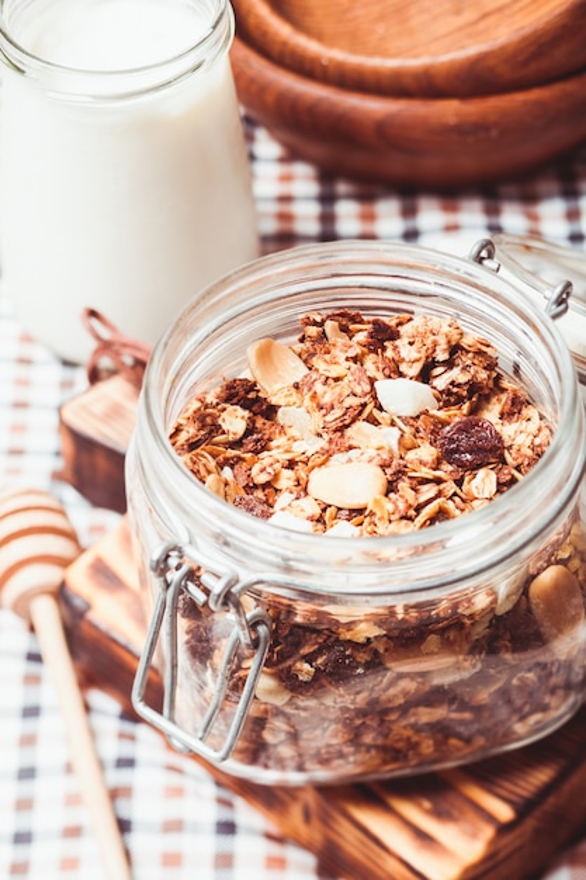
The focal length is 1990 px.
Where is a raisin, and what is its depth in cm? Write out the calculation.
Position in the image: (470, 443)
Edge pixels: (437, 446), (502, 439)
Span in the image = sqrt((502 - 437)^2 + (446 - 439)^2) = 65 px
True span ≈ 1.4 cm
Depth = focal length * true span / span in the image = 1990 * 1.4 / 65 = 42.9 cm
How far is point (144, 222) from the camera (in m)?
0.57
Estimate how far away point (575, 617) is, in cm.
44.6
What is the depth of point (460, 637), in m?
0.43
